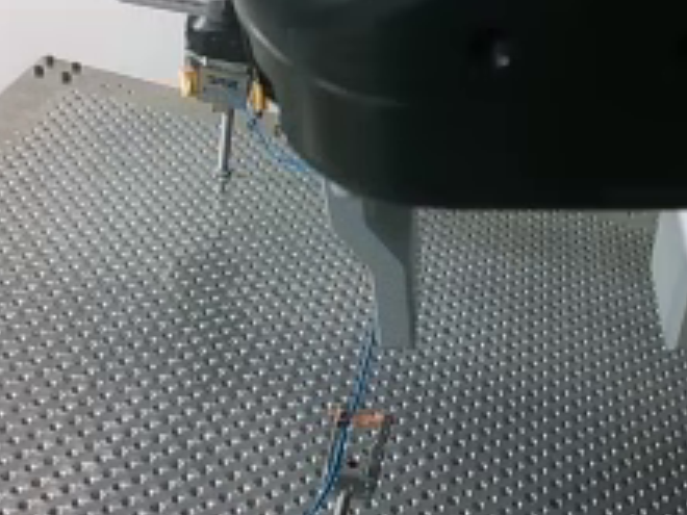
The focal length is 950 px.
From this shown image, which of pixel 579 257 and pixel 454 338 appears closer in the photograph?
pixel 454 338

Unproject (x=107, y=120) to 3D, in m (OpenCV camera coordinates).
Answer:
(-0.251, -0.148, 1.073)

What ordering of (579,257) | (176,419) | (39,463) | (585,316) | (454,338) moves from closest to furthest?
(39,463) → (176,419) → (454,338) → (585,316) → (579,257)

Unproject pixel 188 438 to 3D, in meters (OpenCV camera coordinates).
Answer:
(-0.112, 0.133, 0.715)

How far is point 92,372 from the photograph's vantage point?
29.81 inches

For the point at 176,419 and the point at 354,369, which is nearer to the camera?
the point at 176,419

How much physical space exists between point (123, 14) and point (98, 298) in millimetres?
908

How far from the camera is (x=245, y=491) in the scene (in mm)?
682

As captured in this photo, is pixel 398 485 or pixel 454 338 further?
pixel 454 338

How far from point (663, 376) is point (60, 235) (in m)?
0.564

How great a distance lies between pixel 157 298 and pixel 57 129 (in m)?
0.292

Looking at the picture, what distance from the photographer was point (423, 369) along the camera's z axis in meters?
0.815

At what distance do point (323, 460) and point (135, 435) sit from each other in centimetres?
13.6

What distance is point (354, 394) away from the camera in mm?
773

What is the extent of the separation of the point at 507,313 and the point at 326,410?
9.04 inches

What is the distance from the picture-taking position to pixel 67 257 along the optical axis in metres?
0.868

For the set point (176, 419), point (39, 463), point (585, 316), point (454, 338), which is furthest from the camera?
point (585, 316)

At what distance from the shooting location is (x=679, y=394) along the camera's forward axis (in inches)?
33.06

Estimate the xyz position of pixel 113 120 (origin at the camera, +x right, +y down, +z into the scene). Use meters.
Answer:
(-0.245, -0.148, 1.074)

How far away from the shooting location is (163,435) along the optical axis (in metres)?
0.715

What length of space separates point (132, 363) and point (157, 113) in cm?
41.4

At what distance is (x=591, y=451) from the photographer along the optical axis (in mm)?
762

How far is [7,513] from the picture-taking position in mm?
642
